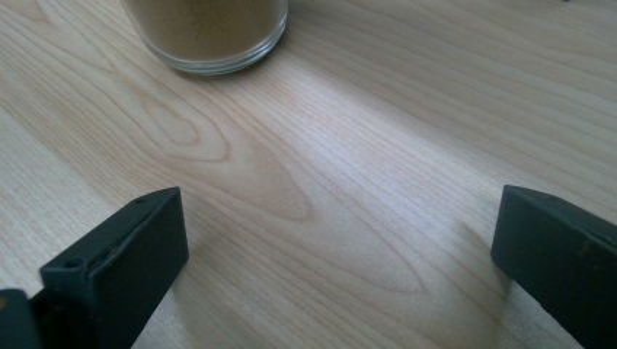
At what distance from the camera does the spot at pixel (x=297, y=163) appear (centimeters)?
11.1cm.
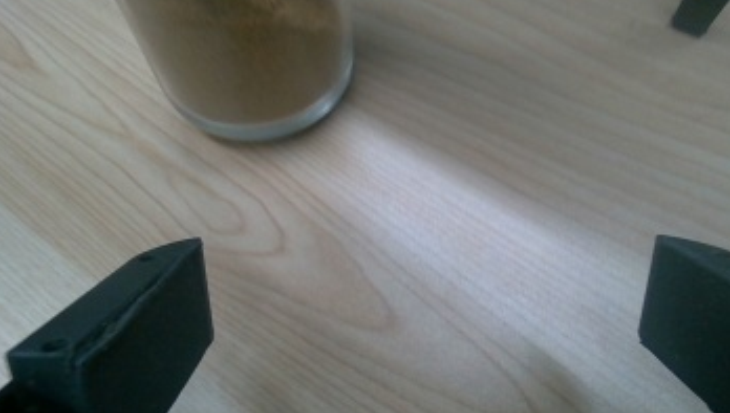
At what distance from the camera does the spot at pixel (x=160, y=212) appear (centimeters)?
13.0cm.
